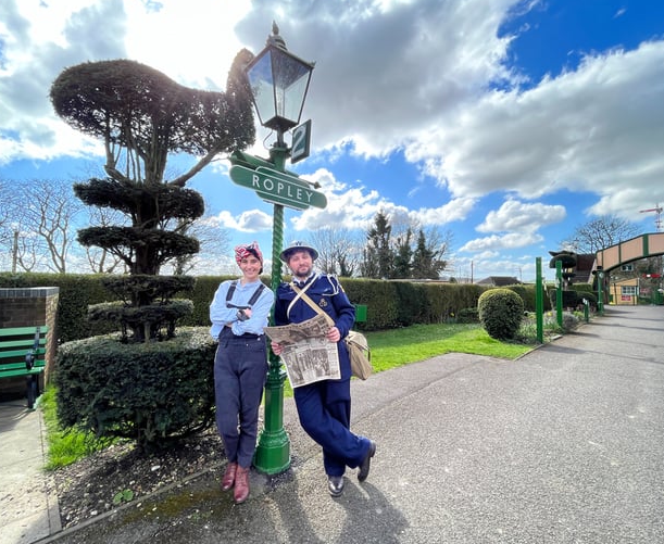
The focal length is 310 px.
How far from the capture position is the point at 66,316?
6801 mm

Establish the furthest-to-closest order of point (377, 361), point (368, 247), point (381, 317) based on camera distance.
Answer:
point (368, 247) > point (381, 317) > point (377, 361)

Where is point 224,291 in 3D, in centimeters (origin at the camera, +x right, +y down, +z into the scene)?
(-87, 16, 253)

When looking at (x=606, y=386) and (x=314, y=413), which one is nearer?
(x=314, y=413)

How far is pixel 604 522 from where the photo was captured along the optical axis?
84.5 inches

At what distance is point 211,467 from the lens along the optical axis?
2736 millimetres

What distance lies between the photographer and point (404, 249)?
3937 cm

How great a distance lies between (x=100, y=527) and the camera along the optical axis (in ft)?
6.86

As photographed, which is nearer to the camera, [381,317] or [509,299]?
[509,299]

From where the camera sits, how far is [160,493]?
2.40 metres

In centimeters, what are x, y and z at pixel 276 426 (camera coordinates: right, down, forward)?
(-49, 137, 278)

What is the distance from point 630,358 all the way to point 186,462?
9.51 m

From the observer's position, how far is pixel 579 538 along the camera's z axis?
6.62ft

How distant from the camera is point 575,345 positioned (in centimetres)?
900

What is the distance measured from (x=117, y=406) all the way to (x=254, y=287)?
1.38 meters

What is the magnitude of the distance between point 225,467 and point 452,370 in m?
4.77

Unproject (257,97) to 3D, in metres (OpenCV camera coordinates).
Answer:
(-0.72, -1.66, 3.00)

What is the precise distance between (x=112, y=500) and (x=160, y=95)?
3925 millimetres

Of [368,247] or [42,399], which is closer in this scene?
[42,399]

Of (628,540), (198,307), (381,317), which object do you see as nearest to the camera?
(628,540)

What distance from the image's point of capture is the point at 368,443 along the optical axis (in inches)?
100

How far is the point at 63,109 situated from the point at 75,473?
3.66 meters

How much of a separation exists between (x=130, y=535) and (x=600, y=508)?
327 cm
